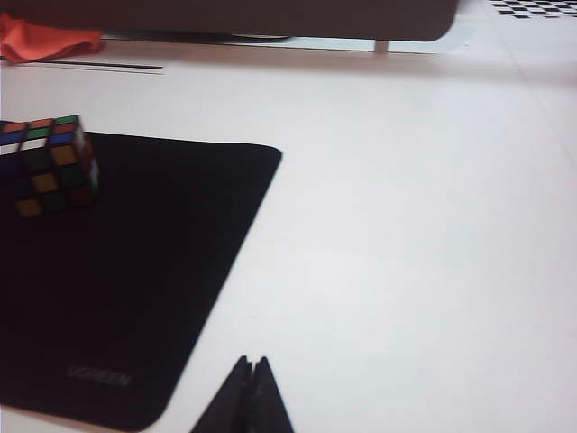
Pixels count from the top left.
**How do the spot at 9,349 and the spot at 316,167 compare, which is closer to the camera?
(1) the spot at 316,167 (2) the spot at 9,349**
(2) the spot at 9,349

**Would the spot at 457,303 be more than 30 cm from the camera in this shot?
(1) No (2) Yes**
(1) No

**The spot at 372,167 vs the spot at 138,419, which is nearer the lens?
(1) the spot at 372,167 (2) the spot at 138,419**
(2) the spot at 138,419

**depth of the spot at 29,52
(1) 142.5 cm (2) 65.8 cm (3) 308.6 cm**
(2) 65.8 cm

